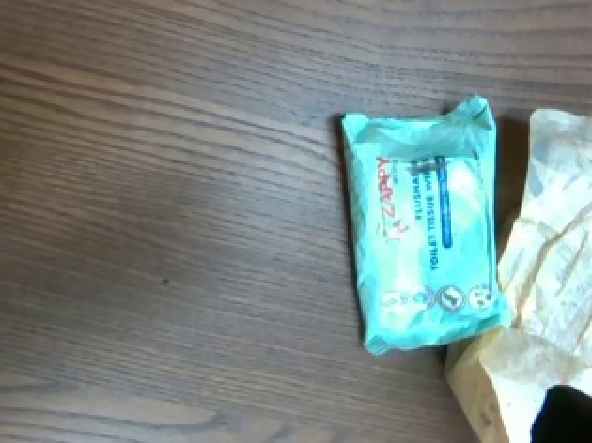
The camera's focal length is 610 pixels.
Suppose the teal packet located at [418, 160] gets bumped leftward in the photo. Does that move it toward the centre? Yes
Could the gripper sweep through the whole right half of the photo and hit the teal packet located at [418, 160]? Yes
